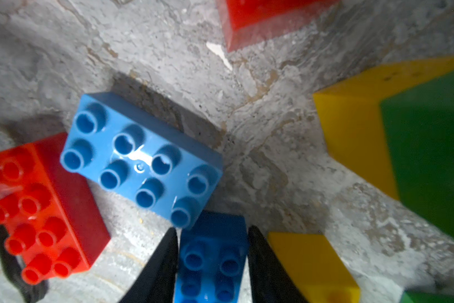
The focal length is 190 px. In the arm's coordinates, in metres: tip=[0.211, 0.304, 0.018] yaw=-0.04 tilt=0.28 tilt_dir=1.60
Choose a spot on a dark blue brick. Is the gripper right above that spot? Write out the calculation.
Dark blue brick: at (210, 264)
Where the gripper would land: (215, 239)
Gap right in the image ≈ -0.002 m
Gap up in the image ≈ -0.004 m
Image right, in the arm's axes = (cos(yaw), sin(yaw)) = (cos(-0.04), sin(-0.04)) = (0.999, -0.040)
Image up, in the arm's axes = (-sin(yaw), cos(yaw)) = (0.040, 0.999)
Move = gap right * image right + gap up * image up = -0.002 * (0.999, -0.040) + (-0.004) * (0.040, 0.999) = (-0.002, -0.004) m
New position = tip + move = (0.211, 0.304) + (-0.002, -0.004) = (0.209, 0.300) m
Length of the move = sqrt((-0.002)^2 + (-0.004)^2) = 0.004 m
Lined up (within 0.02 m)? 0.004 < 0.02, so yes
